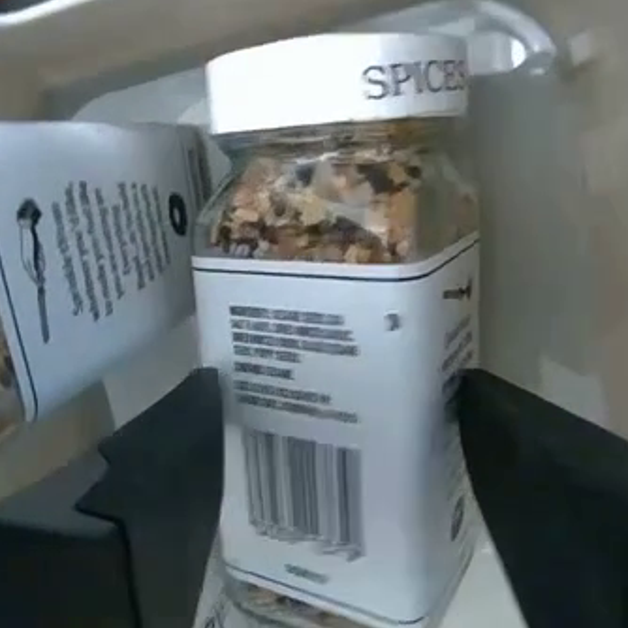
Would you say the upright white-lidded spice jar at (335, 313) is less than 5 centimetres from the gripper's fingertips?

yes

